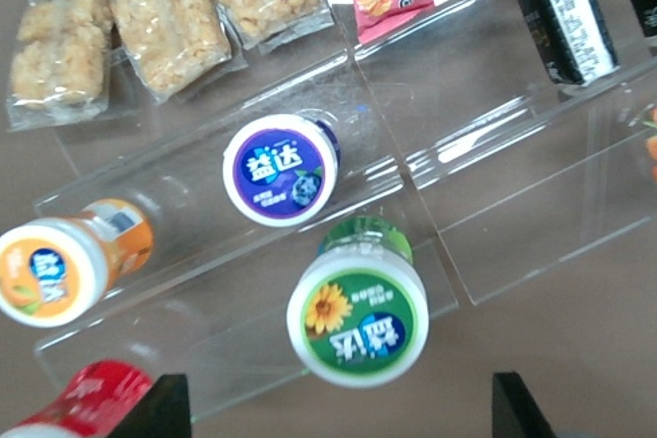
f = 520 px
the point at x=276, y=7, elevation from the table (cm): 5.9
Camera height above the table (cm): 42.0
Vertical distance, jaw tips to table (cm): 27.7
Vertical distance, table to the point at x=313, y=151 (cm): 17.0
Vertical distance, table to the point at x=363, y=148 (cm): 0.0
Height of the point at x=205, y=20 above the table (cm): 5.3
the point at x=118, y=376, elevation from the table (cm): 16.4
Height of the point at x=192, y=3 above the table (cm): 4.9
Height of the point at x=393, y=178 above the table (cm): 0.0
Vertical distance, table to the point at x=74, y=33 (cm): 4.2
